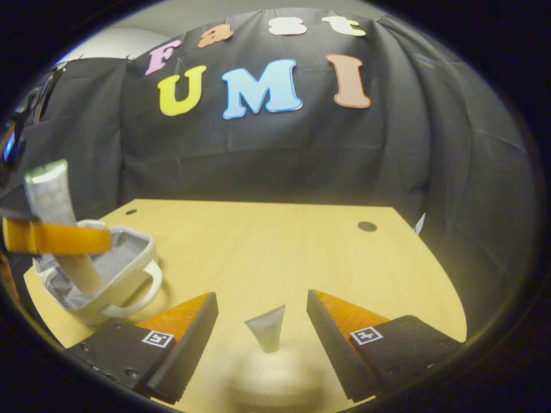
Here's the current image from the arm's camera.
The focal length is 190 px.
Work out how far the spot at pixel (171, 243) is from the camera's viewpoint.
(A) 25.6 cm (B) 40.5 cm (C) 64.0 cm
(B)

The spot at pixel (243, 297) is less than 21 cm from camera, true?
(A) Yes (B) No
(B)

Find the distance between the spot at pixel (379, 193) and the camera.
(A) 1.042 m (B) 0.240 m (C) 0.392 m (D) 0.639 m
(D)

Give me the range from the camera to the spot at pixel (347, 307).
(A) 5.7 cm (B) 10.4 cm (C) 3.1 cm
(B)

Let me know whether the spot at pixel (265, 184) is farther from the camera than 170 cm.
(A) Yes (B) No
(B)

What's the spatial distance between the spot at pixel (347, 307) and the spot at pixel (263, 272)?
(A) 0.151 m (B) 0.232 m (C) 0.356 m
(B)

